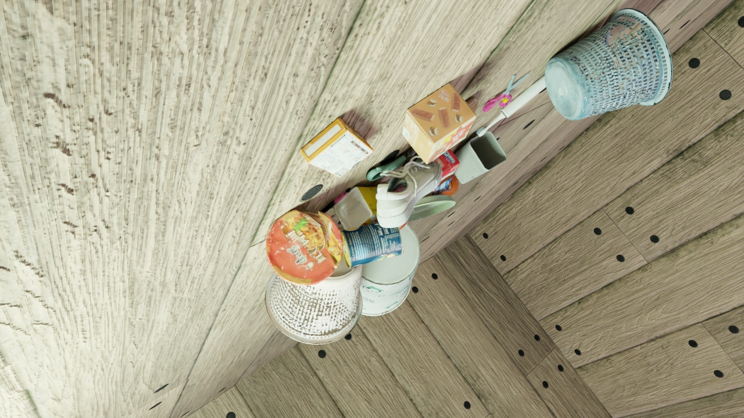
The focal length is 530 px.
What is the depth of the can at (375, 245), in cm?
104.8
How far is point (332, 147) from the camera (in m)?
0.806
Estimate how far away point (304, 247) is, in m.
0.942
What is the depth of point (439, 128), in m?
0.896
